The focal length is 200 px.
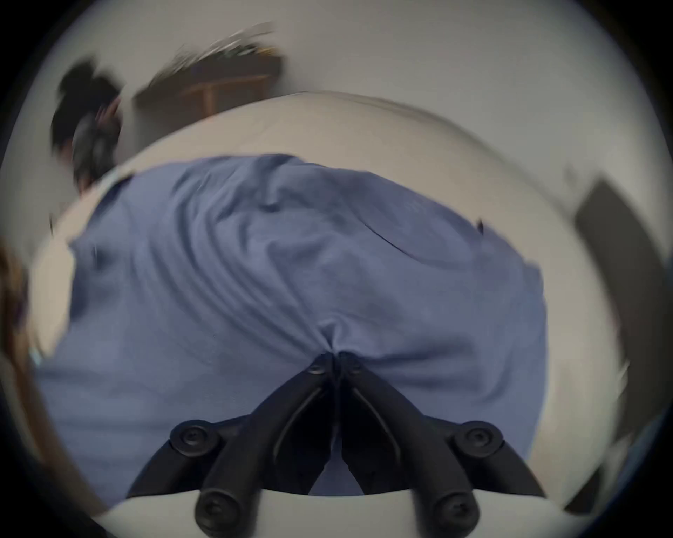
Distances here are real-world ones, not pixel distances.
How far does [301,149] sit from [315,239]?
0.177 m

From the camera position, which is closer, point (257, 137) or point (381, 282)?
point (381, 282)

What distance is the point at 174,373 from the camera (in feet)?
0.306

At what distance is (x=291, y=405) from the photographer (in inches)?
2.43

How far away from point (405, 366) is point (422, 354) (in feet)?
0.046

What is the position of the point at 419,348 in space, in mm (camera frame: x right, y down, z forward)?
(52, 49, 112)

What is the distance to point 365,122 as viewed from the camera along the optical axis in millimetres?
390

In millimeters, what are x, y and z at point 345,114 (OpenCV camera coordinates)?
(22, -411, 422)

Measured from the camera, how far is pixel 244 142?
241mm

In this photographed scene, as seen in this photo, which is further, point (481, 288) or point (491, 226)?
point (491, 226)

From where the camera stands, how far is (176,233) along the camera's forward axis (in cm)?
13.8

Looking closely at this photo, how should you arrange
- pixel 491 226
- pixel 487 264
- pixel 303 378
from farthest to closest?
1. pixel 491 226
2. pixel 487 264
3. pixel 303 378

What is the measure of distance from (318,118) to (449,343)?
1.535 feet

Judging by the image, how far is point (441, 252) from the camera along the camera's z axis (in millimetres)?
161

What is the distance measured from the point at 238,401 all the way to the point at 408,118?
860 mm

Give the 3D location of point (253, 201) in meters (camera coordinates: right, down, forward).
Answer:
(-0.073, -0.060, 0.159)

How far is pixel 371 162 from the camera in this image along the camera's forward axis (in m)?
0.241

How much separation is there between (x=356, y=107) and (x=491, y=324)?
0.725 meters

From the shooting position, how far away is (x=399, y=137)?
0.354 m

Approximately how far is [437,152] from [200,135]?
49.3 centimetres

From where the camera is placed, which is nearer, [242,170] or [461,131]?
[242,170]

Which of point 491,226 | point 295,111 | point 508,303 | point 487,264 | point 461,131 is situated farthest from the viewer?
point 461,131

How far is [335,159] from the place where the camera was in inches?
9.05
